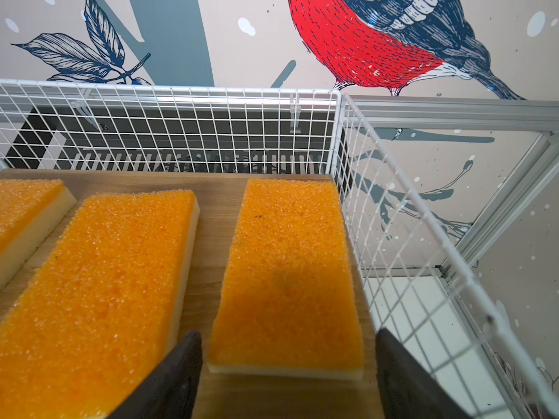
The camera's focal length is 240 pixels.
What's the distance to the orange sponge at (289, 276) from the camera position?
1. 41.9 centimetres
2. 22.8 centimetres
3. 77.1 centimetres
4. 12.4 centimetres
4.
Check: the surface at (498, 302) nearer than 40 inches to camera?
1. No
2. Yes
2.
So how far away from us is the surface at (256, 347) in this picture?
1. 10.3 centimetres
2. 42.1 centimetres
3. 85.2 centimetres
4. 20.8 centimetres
1.
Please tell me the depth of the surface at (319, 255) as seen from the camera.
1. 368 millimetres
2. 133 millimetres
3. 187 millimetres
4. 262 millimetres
2.
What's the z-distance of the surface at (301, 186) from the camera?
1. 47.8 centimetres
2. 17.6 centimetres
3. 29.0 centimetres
2.
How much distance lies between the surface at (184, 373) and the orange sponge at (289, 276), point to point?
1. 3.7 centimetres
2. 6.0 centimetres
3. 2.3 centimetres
2.
